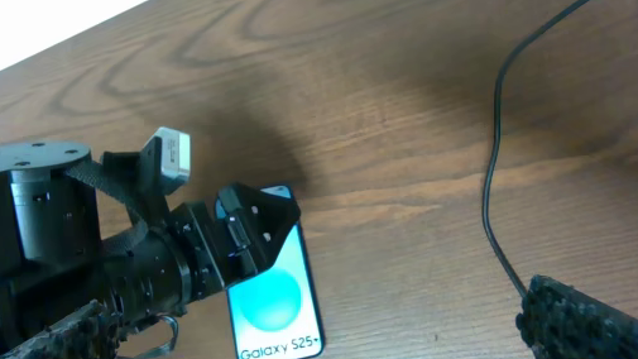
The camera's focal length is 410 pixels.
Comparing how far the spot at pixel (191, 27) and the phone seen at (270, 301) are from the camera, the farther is the spot at pixel (191, 27).
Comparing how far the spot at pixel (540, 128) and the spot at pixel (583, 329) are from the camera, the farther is the spot at pixel (540, 128).
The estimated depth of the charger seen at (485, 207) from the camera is 34.4 centimeters.
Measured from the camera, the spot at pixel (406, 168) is 37.2 centimeters away.
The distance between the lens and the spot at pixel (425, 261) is 35.0 centimeters.
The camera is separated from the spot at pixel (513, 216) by 33.7 centimeters.
